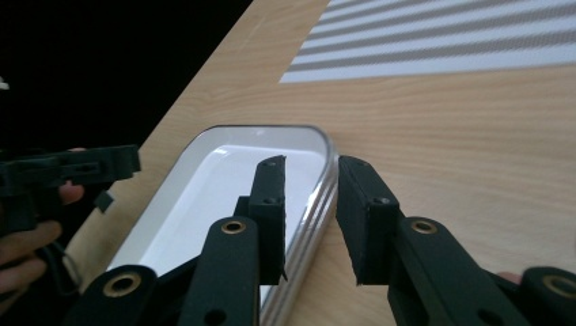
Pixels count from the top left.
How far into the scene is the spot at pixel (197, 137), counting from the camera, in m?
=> I'd say 0.256 metres.
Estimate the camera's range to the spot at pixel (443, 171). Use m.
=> That's 0.154 metres.
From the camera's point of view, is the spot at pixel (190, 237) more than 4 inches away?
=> yes
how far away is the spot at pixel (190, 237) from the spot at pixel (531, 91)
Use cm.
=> ~23.4 centimetres
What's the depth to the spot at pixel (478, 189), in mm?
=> The camera is 140 millimetres from the spot at pixel (478, 189).
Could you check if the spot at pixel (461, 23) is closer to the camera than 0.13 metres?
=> no
